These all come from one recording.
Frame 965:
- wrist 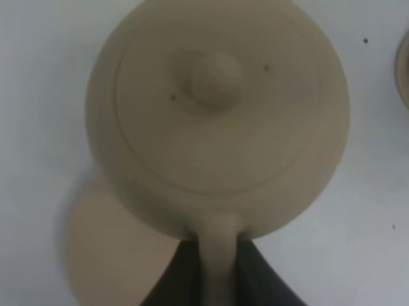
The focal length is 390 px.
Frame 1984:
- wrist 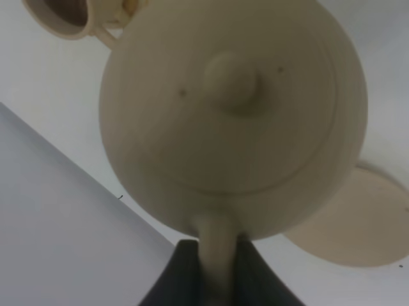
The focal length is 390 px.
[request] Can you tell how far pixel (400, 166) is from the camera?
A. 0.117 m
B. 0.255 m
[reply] B
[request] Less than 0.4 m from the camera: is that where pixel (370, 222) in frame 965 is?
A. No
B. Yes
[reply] B
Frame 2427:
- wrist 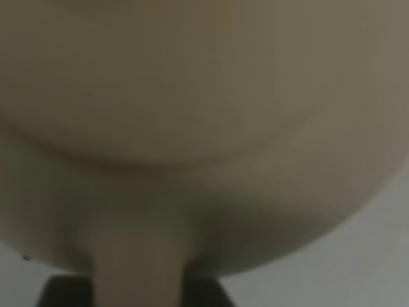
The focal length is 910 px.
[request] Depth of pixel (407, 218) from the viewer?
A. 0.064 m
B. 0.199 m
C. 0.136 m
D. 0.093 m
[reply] B
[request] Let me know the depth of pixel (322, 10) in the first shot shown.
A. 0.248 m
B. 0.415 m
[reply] A
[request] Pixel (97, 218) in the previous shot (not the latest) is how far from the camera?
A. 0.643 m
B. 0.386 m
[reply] B
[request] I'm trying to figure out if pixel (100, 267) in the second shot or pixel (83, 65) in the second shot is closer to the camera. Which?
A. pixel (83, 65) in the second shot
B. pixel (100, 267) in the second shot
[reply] A
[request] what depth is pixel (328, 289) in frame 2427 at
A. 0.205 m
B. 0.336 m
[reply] A
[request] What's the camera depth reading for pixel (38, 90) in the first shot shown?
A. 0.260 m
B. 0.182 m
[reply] A
